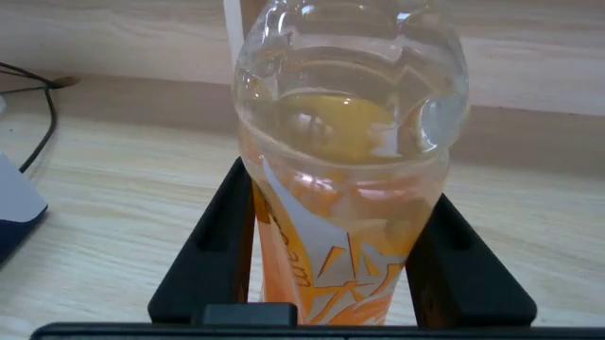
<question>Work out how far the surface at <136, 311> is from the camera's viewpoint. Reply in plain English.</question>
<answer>The depth is 0.199 meters.</answer>
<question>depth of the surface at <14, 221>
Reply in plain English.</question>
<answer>About 0.247 meters from the camera.</answer>
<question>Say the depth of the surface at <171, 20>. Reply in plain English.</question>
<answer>I'd say 0.383 meters.</answer>
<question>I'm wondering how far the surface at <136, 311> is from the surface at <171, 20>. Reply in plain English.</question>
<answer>Approximately 0.337 meters.</answer>
